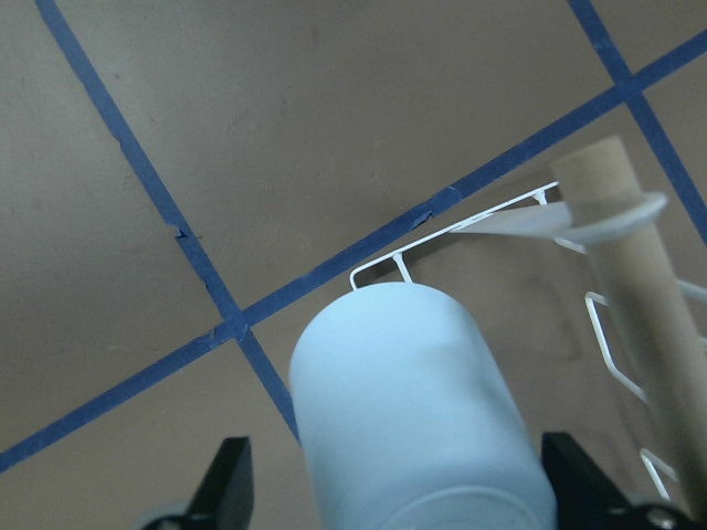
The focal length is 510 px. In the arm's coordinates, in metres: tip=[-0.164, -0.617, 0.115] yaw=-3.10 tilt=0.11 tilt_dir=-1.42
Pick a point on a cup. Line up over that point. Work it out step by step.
Cup: pixel (421, 410)
Where the gripper would land: (393, 449)
Offset right in the image ~ 0.006 m
Offset up in the image ~ 0.021 m
Image right, in the arm's axes = (cos(yaw), sin(yaw)) = (cos(-3.10), sin(-3.10)) = (-0.999, -0.042)
Image up, in the arm's axes = (-sin(yaw), cos(yaw)) = (0.042, -0.999)
Move = offset right * image right + offset up * image up = 0.006 * (-0.999, -0.042) + 0.021 * (0.042, -0.999) = (-0.005, -0.021) m
Goal = tip + move = (-0.164, -0.617) + (-0.005, -0.021) = (-0.169, -0.638) m
Length of the move = sqrt((-0.005)**2 + (-0.021)**2) = 0.022 m
Lined up already (within 0.02 m)? 0.022 >= 0.02, so no
